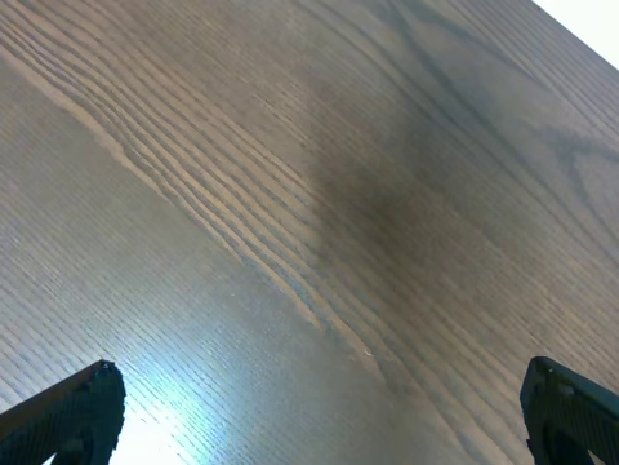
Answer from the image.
Query: Tell me the distance from the viewpoint to the point at (44, 85).
Result: 325mm
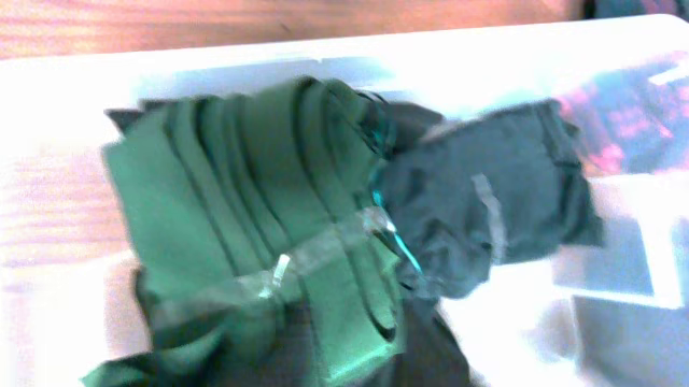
Query: Tell me the distance from the viewpoint to the point at (59, 210).
Result: 267mm
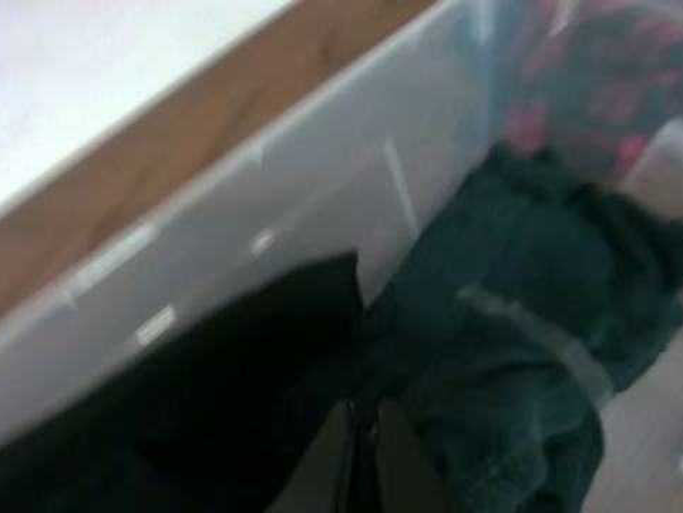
Query: Tell me the distance from the viewpoint to the point at (633, 24).
Result: 173mm
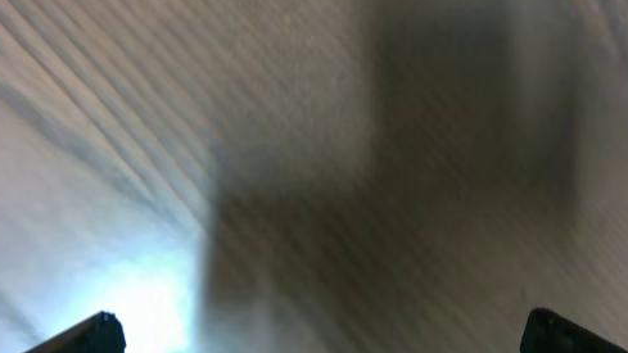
Query: Tell me the distance from the viewpoint to the point at (175, 25).
Result: 161mm
